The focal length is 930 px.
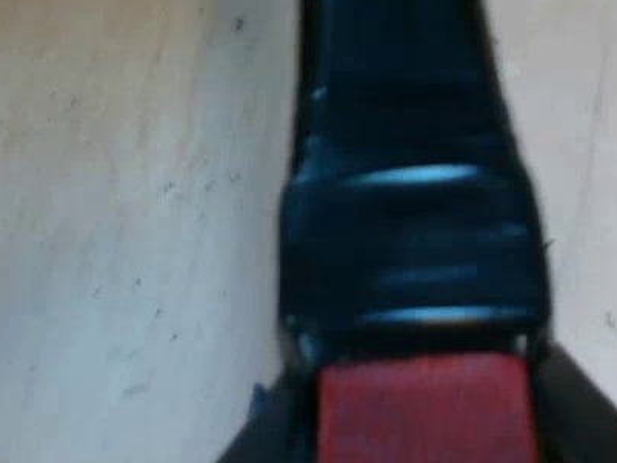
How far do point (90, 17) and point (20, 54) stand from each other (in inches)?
0.84

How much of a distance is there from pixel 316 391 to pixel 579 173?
0.166 m

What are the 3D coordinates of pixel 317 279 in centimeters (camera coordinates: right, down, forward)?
(0.1, 0.6, 10.8)

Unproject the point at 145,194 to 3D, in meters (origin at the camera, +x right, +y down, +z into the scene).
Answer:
(-0.043, -0.010, 0.251)

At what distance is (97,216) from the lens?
0.820 feet

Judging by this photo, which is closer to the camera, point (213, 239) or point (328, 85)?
point (328, 85)

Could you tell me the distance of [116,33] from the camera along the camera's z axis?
0.267m

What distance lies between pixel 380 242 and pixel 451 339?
0.048 ft

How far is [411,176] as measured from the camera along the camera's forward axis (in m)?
0.114

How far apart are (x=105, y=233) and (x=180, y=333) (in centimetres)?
3.4

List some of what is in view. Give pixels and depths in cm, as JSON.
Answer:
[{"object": "tabletop", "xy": [71, 208], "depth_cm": 25.1}, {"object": "holder", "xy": [403, 133], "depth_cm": 11.7}]

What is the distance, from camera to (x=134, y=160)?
0.255 meters

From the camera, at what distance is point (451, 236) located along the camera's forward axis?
109 mm

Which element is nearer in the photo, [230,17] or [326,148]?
[326,148]

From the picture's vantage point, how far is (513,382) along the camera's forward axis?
100mm

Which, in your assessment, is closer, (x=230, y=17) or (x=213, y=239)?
(x=213, y=239)

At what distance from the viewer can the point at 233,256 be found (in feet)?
0.803

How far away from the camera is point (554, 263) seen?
0.240 metres
